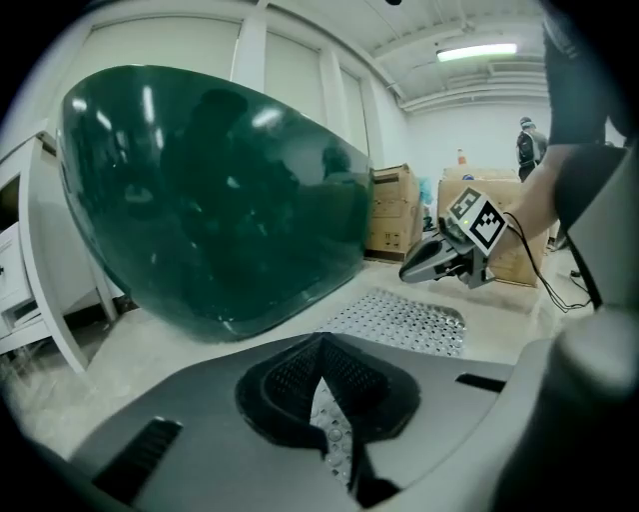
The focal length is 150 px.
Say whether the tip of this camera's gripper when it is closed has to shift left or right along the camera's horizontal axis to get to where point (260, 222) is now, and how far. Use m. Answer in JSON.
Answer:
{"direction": "left", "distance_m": 0.127}

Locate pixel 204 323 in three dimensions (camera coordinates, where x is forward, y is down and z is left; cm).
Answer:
(27.5, 14.7, 25.6)

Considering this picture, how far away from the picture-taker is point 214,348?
326 mm

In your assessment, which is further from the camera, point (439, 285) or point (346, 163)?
point (439, 285)

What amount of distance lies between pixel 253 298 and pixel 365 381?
32.4 cm

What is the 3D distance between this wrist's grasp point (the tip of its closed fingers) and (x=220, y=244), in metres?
0.25

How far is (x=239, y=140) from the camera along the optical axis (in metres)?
0.21

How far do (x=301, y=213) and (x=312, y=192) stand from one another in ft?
0.21

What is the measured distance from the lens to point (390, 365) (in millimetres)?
65

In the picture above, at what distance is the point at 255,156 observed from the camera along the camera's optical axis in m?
0.24

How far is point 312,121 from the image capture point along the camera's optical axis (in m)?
0.30

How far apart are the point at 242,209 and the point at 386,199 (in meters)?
0.77

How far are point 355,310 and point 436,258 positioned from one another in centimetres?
30.0

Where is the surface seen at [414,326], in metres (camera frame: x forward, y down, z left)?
(0.332, 0.177, -0.248)

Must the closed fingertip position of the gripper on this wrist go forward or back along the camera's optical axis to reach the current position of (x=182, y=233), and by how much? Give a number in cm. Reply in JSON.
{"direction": "forward", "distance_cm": 8.7}

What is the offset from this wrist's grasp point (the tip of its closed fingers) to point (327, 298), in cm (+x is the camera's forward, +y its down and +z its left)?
(44.1, 9.8, -2.7)

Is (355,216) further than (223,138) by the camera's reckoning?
Yes

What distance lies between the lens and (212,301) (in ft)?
0.88

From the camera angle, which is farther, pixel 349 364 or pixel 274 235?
pixel 274 235

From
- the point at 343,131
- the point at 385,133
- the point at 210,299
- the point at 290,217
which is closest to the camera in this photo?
the point at 210,299

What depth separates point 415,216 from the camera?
0.85 meters

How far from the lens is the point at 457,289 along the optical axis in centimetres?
45.7

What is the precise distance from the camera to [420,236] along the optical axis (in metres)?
1.08

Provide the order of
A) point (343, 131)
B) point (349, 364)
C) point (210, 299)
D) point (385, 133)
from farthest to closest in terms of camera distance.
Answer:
point (385, 133), point (343, 131), point (210, 299), point (349, 364)

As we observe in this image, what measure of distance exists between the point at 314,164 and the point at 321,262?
0.939 ft

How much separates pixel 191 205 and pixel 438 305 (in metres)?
0.66

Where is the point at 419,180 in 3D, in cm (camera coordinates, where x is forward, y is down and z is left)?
(86.6, -53.7, -70.1)
